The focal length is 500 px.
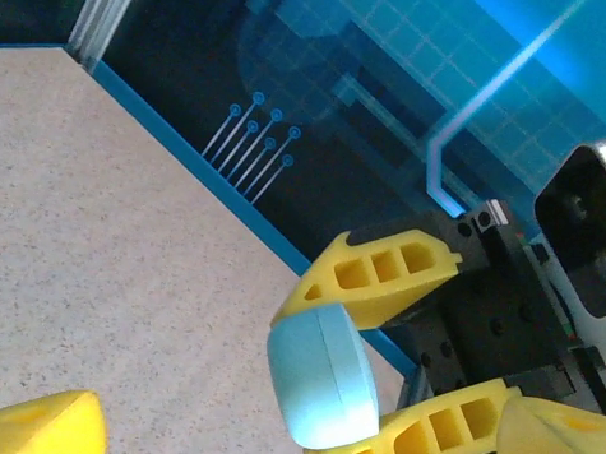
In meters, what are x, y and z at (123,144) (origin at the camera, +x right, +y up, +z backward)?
(-0.243, 0.111, -0.666)

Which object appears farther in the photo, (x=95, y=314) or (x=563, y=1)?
(x=563, y=1)

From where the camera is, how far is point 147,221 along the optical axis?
0.59 meters

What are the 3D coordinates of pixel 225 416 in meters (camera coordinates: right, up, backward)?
(-0.075, -0.183, -0.472)

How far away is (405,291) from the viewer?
16.7 cm

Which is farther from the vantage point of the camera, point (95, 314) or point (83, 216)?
point (83, 216)

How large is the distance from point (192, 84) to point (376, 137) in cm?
29.4

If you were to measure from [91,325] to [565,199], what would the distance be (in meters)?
0.42

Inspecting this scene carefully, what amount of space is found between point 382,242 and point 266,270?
0.51 metres

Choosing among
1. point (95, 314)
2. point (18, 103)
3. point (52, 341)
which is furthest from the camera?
point (18, 103)

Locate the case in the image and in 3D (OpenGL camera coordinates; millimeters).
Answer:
(323, 374), at (5, -40, -134)

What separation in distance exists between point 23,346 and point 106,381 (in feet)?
0.24

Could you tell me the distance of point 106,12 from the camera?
740mm

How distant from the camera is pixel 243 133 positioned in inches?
29.54

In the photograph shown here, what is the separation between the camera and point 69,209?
525 mm

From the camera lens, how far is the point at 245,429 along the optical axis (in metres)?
0.48

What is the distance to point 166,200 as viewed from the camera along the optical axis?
0.64 metres

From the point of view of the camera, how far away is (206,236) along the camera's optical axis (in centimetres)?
64.2
